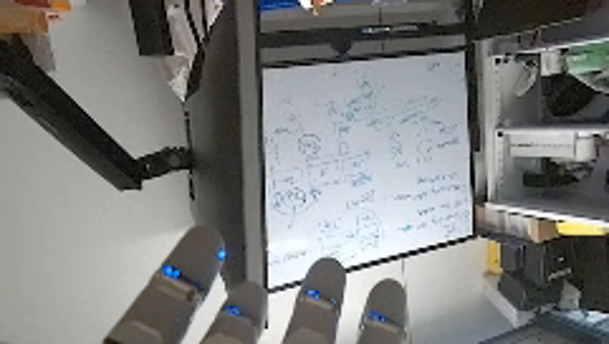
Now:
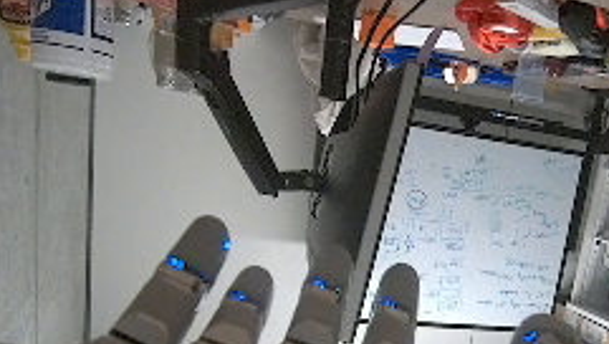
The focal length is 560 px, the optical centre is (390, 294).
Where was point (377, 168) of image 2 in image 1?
[238, 125]
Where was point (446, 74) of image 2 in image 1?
[301, 0]
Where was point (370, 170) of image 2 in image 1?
[229, 130]
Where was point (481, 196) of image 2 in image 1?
[373, 121]
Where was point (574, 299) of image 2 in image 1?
[491, 197]
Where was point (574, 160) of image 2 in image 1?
[457, 57]
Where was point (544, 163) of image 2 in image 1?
[429, 68]
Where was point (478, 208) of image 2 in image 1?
[375, 134]
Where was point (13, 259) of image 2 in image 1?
out of view
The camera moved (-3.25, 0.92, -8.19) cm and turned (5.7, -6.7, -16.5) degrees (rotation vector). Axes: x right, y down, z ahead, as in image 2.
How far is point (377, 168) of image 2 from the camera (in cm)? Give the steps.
In image 1: (238, 125)
Lens distortion: small, but non-square pixels can throw off triangulation
Estimated depth ≈ 76.6 cm
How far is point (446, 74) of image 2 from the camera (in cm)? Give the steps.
In image 1: (301, 0)
Lens distortion: small, but non-square pixels can throw off triangulation
Estimated depth ≈ 187.0 cm
